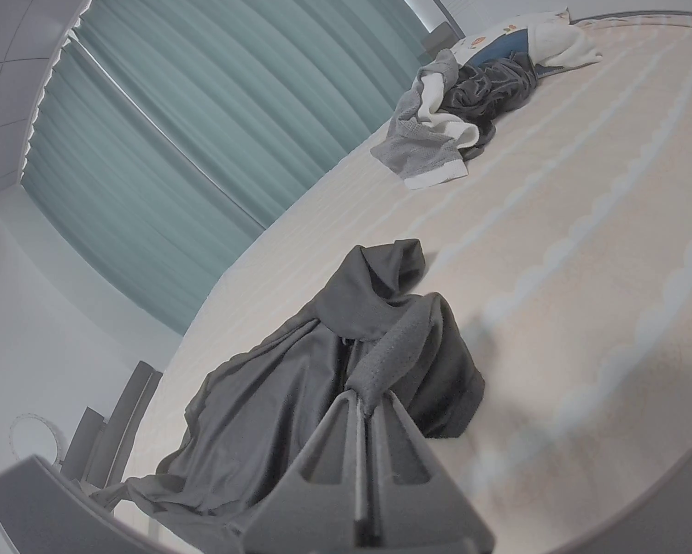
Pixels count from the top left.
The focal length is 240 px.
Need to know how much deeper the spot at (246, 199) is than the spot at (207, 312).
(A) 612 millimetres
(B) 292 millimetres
A
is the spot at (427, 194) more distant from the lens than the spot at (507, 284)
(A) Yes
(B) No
A
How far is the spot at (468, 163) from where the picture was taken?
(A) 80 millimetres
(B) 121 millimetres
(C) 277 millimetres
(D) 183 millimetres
C
